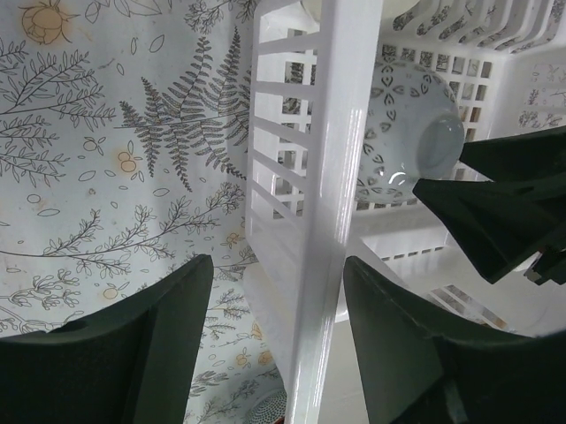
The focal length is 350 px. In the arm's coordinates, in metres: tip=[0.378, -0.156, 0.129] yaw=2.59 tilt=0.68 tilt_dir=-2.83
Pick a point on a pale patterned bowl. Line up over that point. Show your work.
Pale patterned bowl: at (413, 140)
Going straight down, the gripper lands at: (276, 260)
Error right in the picture ≈ 0.119 m
Error up in the picture ≈ 0.037 m
Picture right, in the arm's axes = (cos(yaw), sin(yaw)) = (cos(2.59), sin(2.59)) = (-0.852, 0.524)
Picture up, in the arm's axes = (-sin(yaw), cos(yaw)) = (-0.524, -0.852)
Move = error right × picture right + error up × picture up = 0.119 × (-0.852, 0.524) + 0.037 × (-0.524, -0.852) = (-0.121, 0.031) m
Goal = tip + move = (0.378, -0.156) + (-0.121, 0.031) = (0.257, -0.125) m
Length of the move = √((-0.121)² + 0.031²) = 0.125 m
Lined up before moving (within 0.02 m)? 0.125 ≥ 0.02, so no
